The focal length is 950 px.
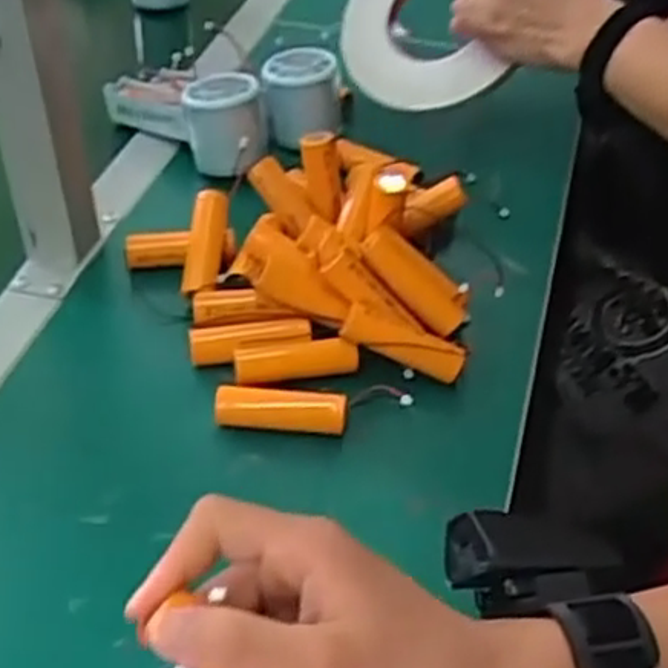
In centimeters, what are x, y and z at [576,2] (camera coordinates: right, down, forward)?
(17.1, -23.3, 70.7)

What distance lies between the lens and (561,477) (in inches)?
28.99

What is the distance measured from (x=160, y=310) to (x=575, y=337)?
351mm

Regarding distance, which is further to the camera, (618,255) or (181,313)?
(618,255)

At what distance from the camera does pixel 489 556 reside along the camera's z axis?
1.199 feet

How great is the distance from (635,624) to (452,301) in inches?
10.85

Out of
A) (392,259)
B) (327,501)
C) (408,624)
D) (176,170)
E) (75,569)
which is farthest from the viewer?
(176,170)

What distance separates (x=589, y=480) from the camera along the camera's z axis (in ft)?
2.438

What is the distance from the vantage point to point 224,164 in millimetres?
759

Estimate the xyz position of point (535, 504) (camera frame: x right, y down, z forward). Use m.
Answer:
(0.153, 0.131, 0.730)

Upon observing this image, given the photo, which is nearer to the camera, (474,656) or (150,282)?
(474,656)

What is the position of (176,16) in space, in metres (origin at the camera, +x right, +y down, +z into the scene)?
(-0.158, -0.315, 0.972)

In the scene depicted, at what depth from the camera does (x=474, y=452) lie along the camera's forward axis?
522 mm

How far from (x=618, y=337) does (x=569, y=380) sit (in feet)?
0.167

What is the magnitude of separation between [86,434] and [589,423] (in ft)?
1.338

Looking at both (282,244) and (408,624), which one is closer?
(408,624)

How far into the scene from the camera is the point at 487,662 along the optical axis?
31.9cm

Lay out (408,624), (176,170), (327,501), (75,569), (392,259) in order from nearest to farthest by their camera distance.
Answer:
(408,624) < (75,569) < (327,501) < (392,259) < (176,170)

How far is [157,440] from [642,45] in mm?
421

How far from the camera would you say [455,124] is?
759mm

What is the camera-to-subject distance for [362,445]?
20.64 inches

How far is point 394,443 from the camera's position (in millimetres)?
527

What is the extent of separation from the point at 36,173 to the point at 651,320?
0.477 meters
